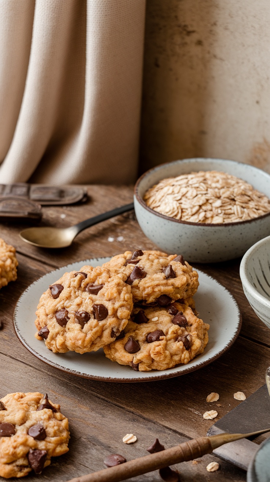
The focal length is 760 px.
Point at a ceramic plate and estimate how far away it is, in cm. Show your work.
Pixel: (112, 371)
Opposite edges: (18, 335), (239, 329)
Span in the image = sqrt((239 - 18)^2 + (335 - 329)^2) = 221 px
Actual span: about 17.9 cm
Depth = focal length * actual span / span in the image = 760 * 17.9 / 221 = 61.6 cm
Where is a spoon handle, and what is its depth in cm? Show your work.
Pixel: (102, 217)
Opposite edges: (74, 229), (134, 205)
Span in the image = sqrt((134 - 74)^2 + (229 - 205)^2) = 65 px
Actual span: about 7.0 cm
Depth = focal length * actual span / span in the image = 760 * 7.0 / 65 = 81.8 cm
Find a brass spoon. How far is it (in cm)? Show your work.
Pixel: (66, 232)
Opposite edges: (26, 242), (133, 208)
Span in the image = sqrt((133 - 26)^2 + (242 - 208)^2) = 112 px
Actual span: about 11.7 cm
Depth = focal length * actual span / span in the image = 760 * 11.7 / 112 = 79.4 cm
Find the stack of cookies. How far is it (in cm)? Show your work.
Pixel: (126, 310)
Opposite edges: (36, 310), (208, 325)
Span in the image = sqrt((208 - 36)^2 + (325 - 310)^2) = 173 px
Actual span: about 13.5 cm
Depth = focal length * actual span / span in the image = 760 * 13.5 / 173 = 59.3 cm
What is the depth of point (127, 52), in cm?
90.0
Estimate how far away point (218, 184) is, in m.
0.757
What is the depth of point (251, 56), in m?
0.872
